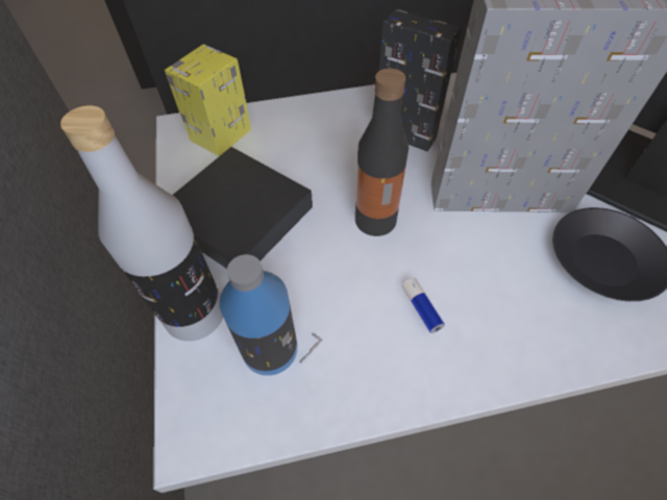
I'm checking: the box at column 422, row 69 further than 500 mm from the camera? Yes.
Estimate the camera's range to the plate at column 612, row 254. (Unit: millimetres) Approximately 609 mm.
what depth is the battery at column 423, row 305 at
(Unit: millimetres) Approximately 551 mm.
